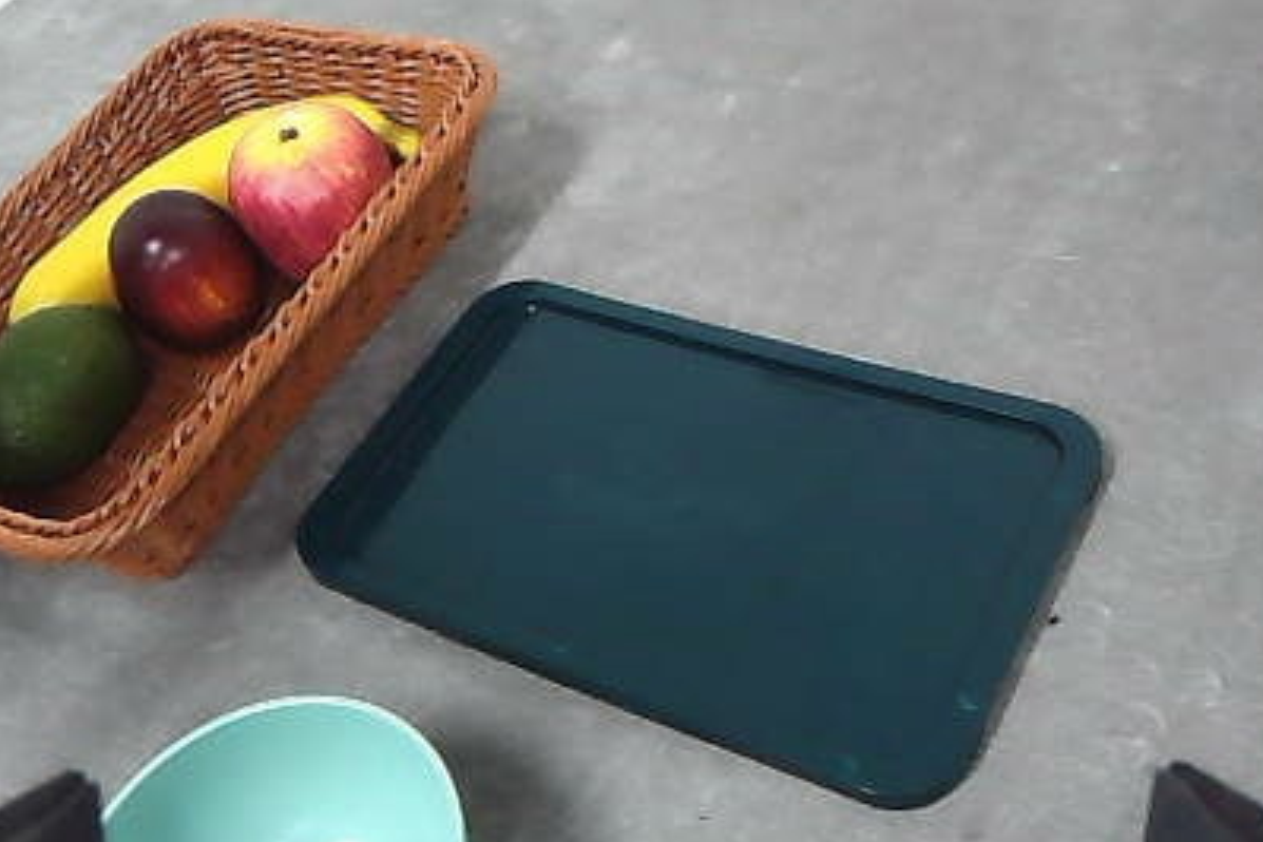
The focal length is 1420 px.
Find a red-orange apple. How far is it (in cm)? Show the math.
Location: (308, 188)
Edge pixels: (248, 232), (362, 118)
Size in pixels = sqrt((362 - 248)**2 + (232 - 118)**2) = 161 px
Actual size ~ 6.7 cm
Depth = focal length * actual size / size in pixels = 1420 * 6.7 / 161 = 59.1 cm
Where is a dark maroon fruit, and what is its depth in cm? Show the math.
Location: (182, 264)
Edge pixels: (127, 315), (243, 228)
Size in pixels = sqrt((243 - 127)**2 + (315 - 228)**2) = 145 px
Actual size ~ 6.0 cm
Depth = focal length * actual size / size in pixels = 1420 * 6.0 / 145 = 58.8 cm
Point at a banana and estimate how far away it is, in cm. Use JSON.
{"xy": [96, 242], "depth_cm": 61.0}
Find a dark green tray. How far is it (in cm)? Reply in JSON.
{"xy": [710, 527], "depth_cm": 50.8}
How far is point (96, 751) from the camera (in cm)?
50.7
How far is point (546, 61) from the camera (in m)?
0.72
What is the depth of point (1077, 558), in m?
0.47
